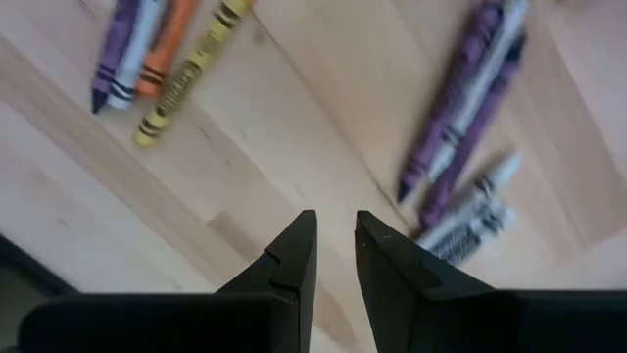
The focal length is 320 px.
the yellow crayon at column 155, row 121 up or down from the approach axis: Up.
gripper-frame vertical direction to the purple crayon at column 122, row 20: Up.
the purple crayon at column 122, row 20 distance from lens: 127 mm.
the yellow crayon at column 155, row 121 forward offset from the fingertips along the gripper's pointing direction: 47 mm.
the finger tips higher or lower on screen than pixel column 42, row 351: Higher.
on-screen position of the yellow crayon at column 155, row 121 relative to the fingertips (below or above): Above.
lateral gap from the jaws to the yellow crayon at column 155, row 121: Left by 81 mm.
